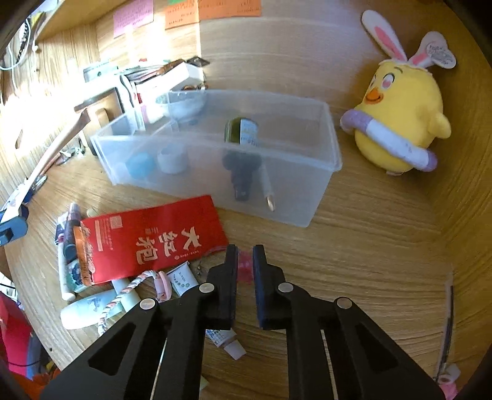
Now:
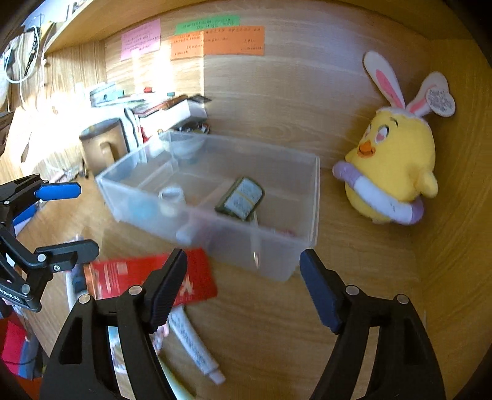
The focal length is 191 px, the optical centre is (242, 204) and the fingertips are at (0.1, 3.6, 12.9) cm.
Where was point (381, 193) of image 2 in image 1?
[395, 135]
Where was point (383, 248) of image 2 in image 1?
[401, 199]
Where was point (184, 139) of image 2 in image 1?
[183, 99]
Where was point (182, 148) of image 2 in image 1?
[182, 109]
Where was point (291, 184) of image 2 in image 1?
[299, 134]
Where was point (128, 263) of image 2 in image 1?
[123, 215]
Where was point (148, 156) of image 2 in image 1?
[145, 122]
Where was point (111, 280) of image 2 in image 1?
[103, 236]
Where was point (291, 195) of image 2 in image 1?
[300, 146]
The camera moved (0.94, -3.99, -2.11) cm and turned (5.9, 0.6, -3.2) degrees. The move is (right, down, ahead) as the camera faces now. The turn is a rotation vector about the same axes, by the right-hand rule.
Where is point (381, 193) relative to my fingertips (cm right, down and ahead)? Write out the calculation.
Same point in image 1: (395, 135)
Lens distortion: too large to triangulate
Depth ≈ 18.2 cm
Right of the camera ≈ 16.5 cm
Down from the camera ≈ -1.3 cm
From the fingertips = (right, down, depth) − fingertips = (16.5, -1.3, 18.2) − (0.1, 3.6, 12.9) = (16.4, -4.9, 5.3) cm
Between the fingers? no
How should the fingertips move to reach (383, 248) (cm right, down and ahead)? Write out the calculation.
Same point in image 1: (401, 199)
Lens distortion: too large to triangulate
Depth ≈ 21.4 cm
Right of the camera ≈ 20.3 cm
Down from the camera ≈ 6.3 cm
From the fingertips = (right, down, depth) − fingertips = (20.3, 6.3, 21.4) − (0.1, 3.6, 12.9) = (20.2, 2.7, 8.5) cm
Between the fingers? no
